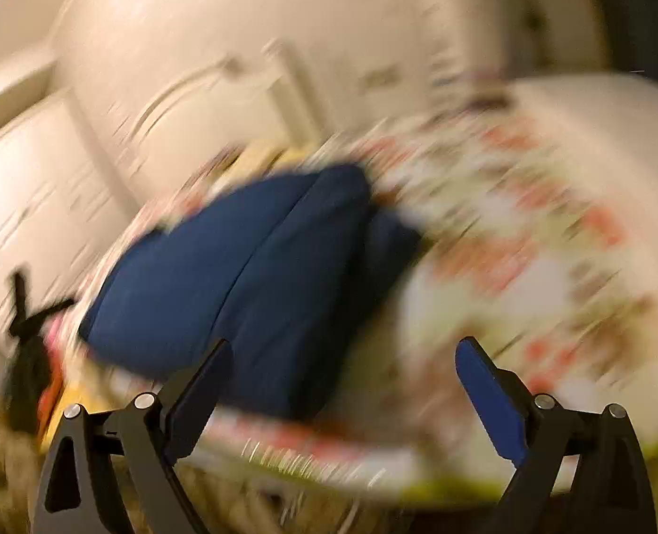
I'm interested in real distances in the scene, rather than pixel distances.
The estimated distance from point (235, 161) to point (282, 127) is 28.4 centimetres.
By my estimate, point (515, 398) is 6.4 centimetres from the camera.
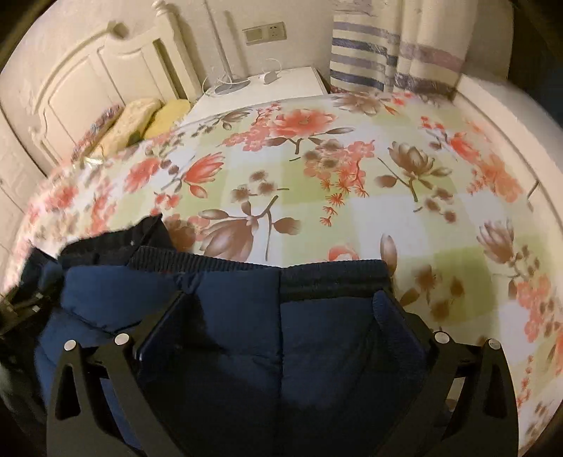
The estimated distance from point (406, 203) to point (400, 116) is 15.3 centimetres.
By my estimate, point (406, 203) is 15.7 centimetres from the camera.
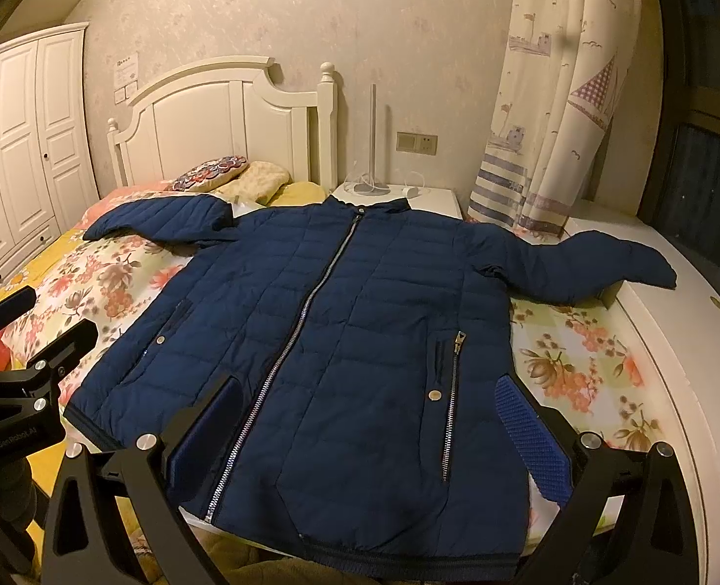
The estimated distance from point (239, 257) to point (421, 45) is 111.0 centimetres.
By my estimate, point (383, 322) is 35.4 centimetres from the camera.
